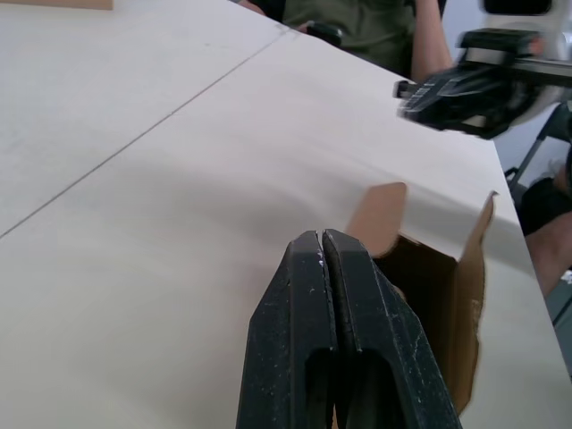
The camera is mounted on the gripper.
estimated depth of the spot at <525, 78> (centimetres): 19
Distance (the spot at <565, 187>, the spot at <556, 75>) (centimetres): 93
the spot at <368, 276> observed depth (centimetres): 7
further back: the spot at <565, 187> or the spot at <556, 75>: spot at <565, 187>
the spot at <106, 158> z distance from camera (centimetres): 27
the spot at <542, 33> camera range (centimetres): 21
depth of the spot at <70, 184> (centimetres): 24
